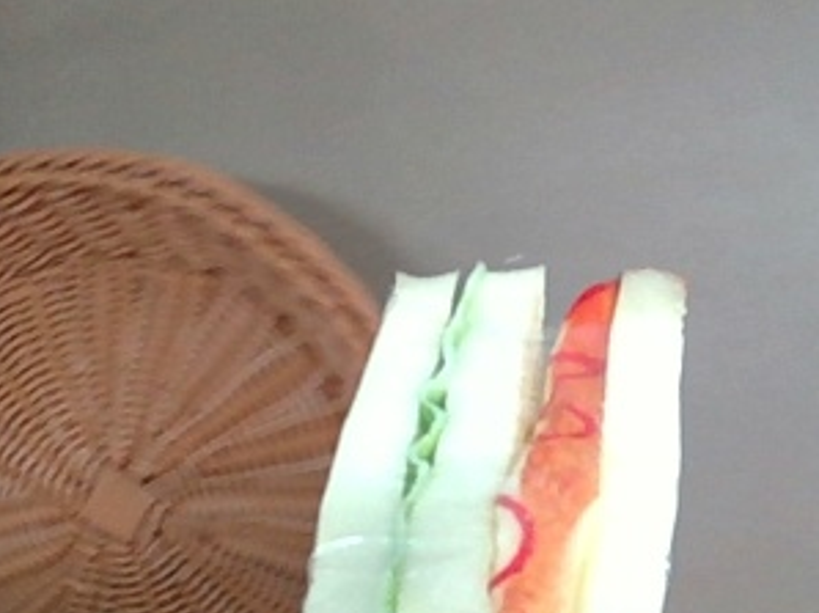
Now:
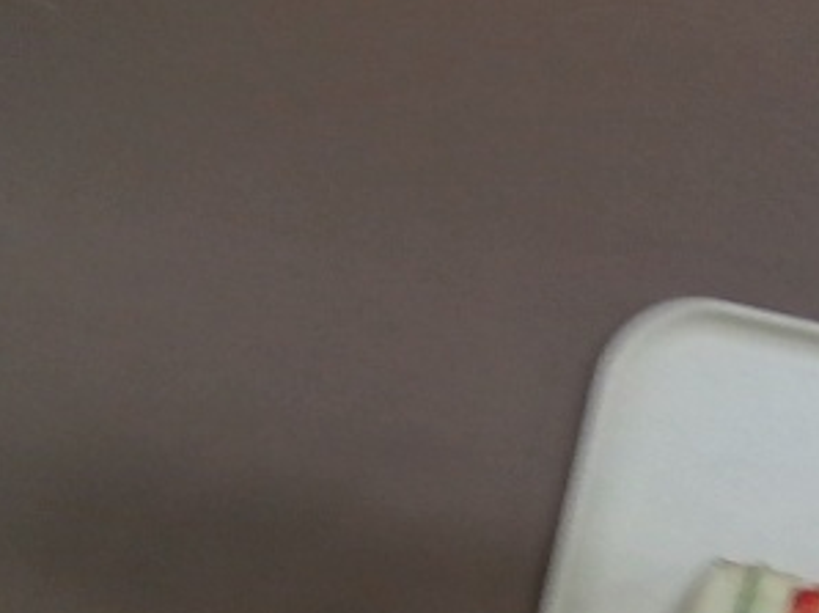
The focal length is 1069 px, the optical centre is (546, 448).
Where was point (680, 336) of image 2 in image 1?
out of view
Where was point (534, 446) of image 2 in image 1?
out of view
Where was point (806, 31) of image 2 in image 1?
out of view
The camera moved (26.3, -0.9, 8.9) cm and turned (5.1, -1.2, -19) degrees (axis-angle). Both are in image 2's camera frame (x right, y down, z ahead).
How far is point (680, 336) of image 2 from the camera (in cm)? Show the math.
In image 1: out of view, so can't triangulate
Estimated depth ≈ 35.3 cm
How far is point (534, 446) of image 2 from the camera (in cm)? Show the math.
In image 1: out of view, so can't triangulate
Estimated depth ≈ 35.9 cm
